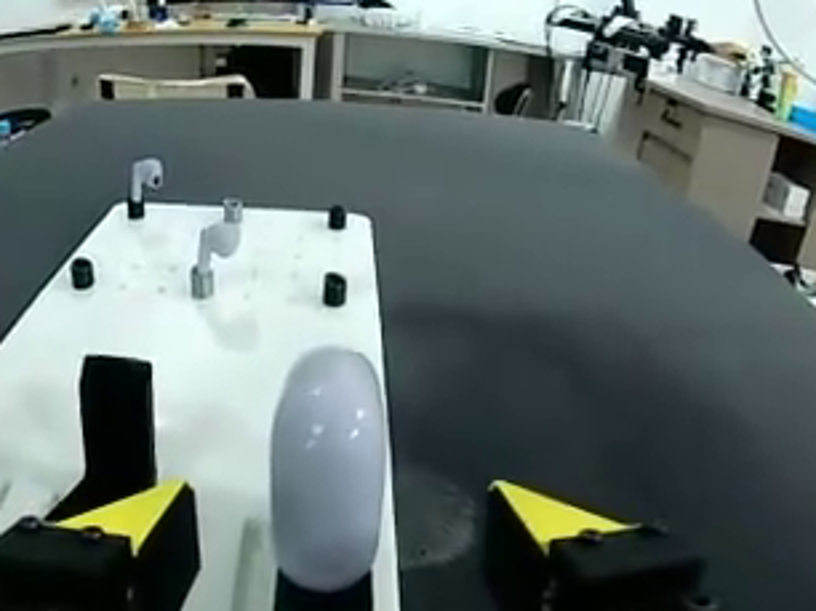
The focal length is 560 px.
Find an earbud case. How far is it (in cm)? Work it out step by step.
Location: (329, 457)
Opposite edges: (270, 470), (385, 470)
Size in pixels = 385 − 270 = 115 px
Physical size ≈ 2.2 cm
Depth = focal length × physical size ÷ size in pixels = 560 × 2.2 ÷ 115 = 10.7 cm
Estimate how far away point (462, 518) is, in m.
0.160
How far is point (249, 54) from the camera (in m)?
2.226
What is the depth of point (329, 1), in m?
2.346
